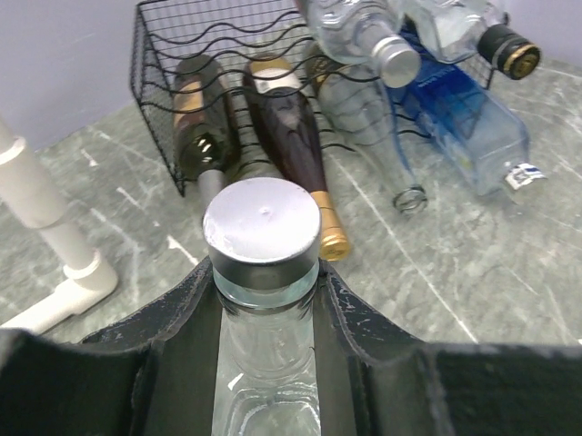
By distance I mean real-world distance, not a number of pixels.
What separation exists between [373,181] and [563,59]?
437mm

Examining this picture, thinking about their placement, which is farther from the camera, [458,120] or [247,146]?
[247,146]

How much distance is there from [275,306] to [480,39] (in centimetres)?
33.3

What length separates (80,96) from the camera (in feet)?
1.814

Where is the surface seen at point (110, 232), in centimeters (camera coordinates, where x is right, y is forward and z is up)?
(-20.1, 43.4, -1.7)

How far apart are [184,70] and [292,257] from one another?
18.47 inches

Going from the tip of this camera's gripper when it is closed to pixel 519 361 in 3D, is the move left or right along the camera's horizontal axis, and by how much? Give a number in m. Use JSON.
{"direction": "right", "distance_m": 0.027}

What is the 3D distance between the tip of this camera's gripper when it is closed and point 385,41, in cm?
25.7

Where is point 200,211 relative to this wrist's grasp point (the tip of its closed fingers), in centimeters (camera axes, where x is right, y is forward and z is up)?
(-9.6, 29.6, 2.6)

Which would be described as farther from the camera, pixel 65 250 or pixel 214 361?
pixel 65 250

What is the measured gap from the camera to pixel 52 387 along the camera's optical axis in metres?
0.041

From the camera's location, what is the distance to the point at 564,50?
2.036ft

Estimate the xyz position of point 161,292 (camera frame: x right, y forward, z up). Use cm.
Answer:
(-12.6, 37.9, -7.3)

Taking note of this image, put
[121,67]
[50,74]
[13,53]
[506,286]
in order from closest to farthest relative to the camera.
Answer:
[506,286], [13,53], [50,74], [121,67]

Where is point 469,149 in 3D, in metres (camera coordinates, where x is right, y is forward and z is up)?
(0.173, 0.381, 0.066)

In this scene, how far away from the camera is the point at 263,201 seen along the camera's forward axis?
0.369 feet

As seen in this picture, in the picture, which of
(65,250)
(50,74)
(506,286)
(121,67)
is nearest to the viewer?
(65,250)

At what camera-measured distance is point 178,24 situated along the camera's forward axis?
60.3 centimetres

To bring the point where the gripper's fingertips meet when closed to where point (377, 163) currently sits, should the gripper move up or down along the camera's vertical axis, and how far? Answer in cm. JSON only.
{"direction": "up", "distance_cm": 7.5}

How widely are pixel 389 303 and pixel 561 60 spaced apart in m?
0.552

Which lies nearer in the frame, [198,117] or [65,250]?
[65,250]

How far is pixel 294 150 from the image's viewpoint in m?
0.399

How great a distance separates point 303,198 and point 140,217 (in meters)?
0.377

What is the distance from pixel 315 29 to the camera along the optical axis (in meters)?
0.403

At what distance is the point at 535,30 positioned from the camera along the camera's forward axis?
2.093 feet

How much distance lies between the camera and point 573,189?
16.69 inches

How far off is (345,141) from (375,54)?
0.167m
